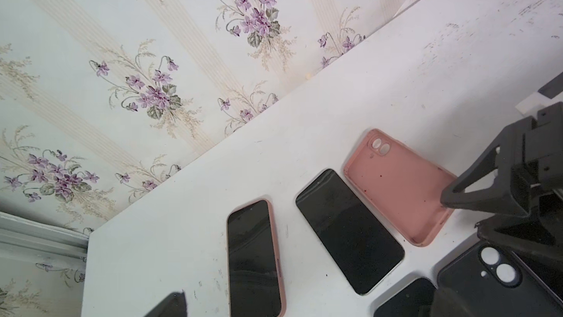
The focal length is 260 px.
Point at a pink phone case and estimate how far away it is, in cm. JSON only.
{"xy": [398, 186], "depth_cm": 32.9}
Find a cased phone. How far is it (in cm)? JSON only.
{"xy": [255, 263], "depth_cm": 34.5}
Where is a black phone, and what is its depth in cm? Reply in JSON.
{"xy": [347, 229], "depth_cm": 32.2}
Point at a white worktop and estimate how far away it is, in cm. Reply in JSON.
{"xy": [467, 61], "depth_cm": 37.9}
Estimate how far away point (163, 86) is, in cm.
43.9
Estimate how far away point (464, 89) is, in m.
0.359
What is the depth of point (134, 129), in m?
0.461
